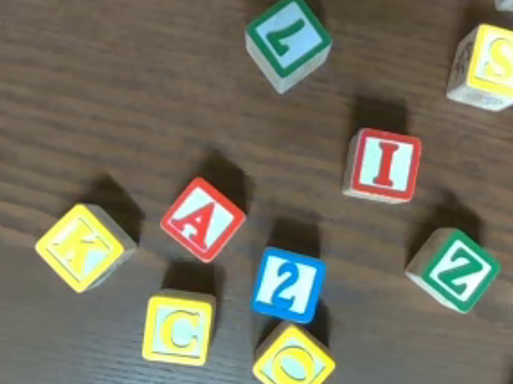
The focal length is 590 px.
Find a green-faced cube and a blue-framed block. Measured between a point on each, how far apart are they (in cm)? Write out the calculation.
Green-faced cube: at (287, 38), depth: about 26.8 cm
Blue-framed block: at (276, 309), depth: about 27.4 cm
Offset across the image: about 12.4 cm
Depth offset = 27.4 - 26.8 = 0.6 cm
Distance = sqrt(offset across the image^2 + depth offset^2) = sqrt(12.4^2 + 0.6^2) = 12.4 cm
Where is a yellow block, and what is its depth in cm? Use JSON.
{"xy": [296, 363], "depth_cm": 27.6}
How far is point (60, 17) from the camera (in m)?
0.290
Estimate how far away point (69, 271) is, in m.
0.267
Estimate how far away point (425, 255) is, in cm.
29.0
